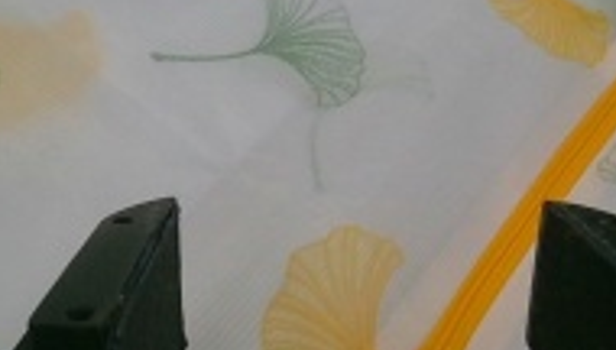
[INFO] pixel (115, 37) or pixel (338, 11) farther away: pixel (338, 11)
[INFO] sensor-to-zipper at pixel (484, 273) distance: 19.1 cm
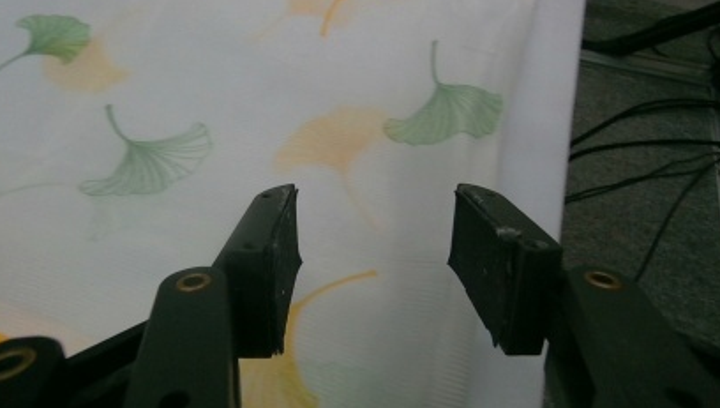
[INFO] sensor-to-pixel (18, 299) distance: 14.0 cm
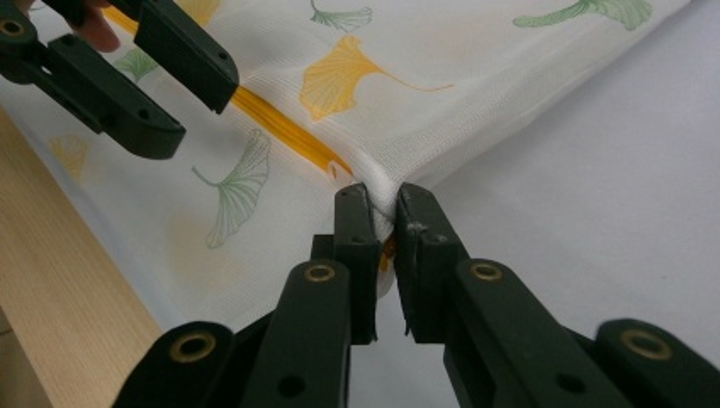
[INFO] sensor-to-pixel (206, 203) distance: 19.1 cm
